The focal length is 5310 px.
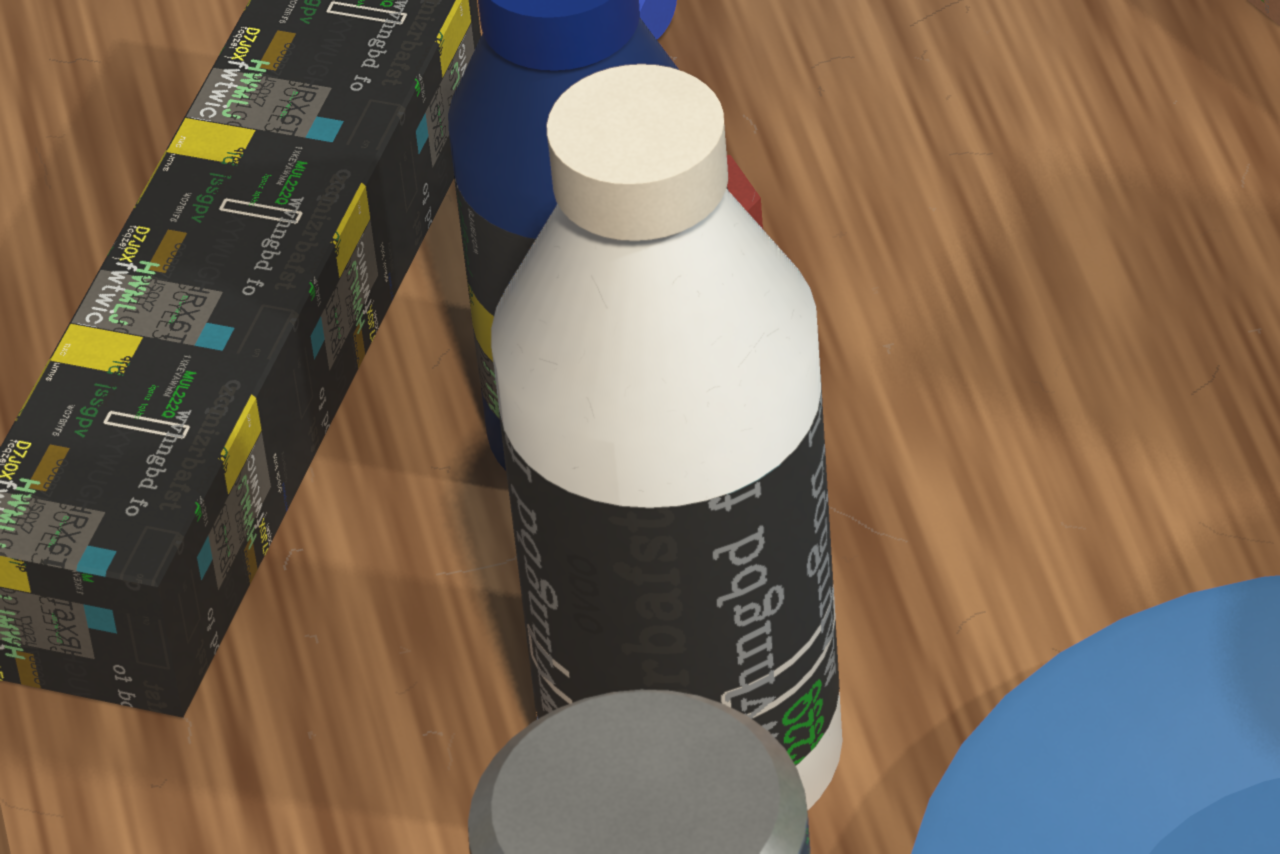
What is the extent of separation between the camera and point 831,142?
112.6 cm

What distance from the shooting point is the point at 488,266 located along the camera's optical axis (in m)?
1.020

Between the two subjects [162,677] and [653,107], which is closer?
[653,107]

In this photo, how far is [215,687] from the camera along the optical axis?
40.48 inches

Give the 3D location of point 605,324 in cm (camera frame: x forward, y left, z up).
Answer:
(90.6, 0.6, 1.7)

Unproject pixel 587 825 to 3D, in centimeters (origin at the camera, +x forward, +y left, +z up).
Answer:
(82.2, 0.8, -6.2)

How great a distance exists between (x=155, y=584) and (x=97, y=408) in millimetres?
49

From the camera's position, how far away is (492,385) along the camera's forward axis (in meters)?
1.048

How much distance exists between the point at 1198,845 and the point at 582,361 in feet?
0.521

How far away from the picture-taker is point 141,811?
3.304 ft

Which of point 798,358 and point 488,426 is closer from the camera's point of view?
point 798,358

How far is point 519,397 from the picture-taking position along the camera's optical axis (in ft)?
3.023

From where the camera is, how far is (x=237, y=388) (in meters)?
1.030

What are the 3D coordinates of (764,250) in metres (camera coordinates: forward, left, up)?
(0.920, -0.022, 0.031)

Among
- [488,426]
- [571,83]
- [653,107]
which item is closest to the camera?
[653,107]

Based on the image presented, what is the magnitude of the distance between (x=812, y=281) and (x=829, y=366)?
0.025 meters

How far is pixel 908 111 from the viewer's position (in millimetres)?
1131

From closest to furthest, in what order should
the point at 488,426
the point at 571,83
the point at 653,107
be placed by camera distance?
the point at 653,107
the point at 571,83
the point at 488,426

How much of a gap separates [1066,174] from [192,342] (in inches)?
7.69

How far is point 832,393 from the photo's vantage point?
1.073m

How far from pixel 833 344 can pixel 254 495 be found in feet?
0.416

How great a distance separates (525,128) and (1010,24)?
18.8 centimetres

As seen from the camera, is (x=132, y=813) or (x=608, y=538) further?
(x=132, y=813)
